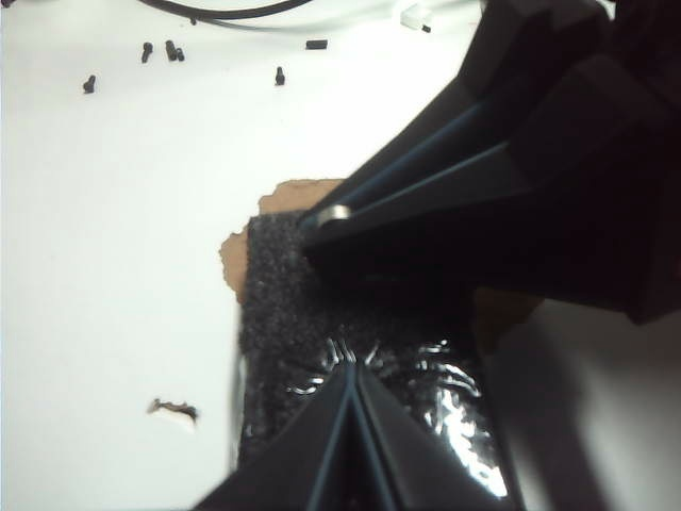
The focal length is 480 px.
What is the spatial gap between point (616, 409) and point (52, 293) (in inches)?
8.43

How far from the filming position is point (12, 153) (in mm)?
241

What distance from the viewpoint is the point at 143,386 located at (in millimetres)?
173

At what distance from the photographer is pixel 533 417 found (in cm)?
16.1

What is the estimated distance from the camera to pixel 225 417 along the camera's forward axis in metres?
0.166

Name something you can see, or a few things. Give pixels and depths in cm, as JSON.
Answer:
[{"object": "black sponge", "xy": [286, 308], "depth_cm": 14.4}]

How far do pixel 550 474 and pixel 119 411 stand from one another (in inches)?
5.66

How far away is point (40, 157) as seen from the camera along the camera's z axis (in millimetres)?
240

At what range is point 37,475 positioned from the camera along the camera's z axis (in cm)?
15.7

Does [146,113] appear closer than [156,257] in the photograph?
No

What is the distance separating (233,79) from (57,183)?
10.7 cm

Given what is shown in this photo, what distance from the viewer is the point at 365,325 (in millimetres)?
139

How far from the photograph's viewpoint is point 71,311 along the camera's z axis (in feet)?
0.628

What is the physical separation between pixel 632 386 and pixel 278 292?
0.405ft

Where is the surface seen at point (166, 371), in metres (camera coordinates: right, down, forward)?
(-0.067, 0.042, 0.176)

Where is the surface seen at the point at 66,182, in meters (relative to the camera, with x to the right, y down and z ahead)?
(-0.135, -0.035, 0.231)

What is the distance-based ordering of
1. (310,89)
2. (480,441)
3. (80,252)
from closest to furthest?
(480,441), (80,252), (310,89)

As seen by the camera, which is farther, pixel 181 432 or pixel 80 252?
pixel 80 252
